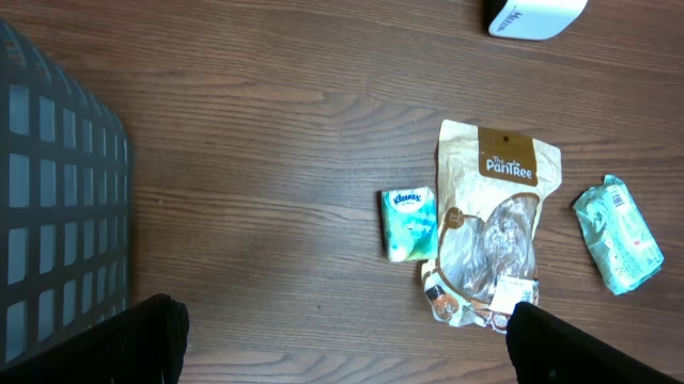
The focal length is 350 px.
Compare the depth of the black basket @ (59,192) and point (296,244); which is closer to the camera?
The black basket @ (59,192).

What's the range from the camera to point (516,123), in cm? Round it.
42 cm.

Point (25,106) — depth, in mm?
176 mm.

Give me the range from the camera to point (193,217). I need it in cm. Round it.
36 cm.

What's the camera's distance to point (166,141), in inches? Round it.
14 in.

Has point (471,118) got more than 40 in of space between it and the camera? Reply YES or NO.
NO.

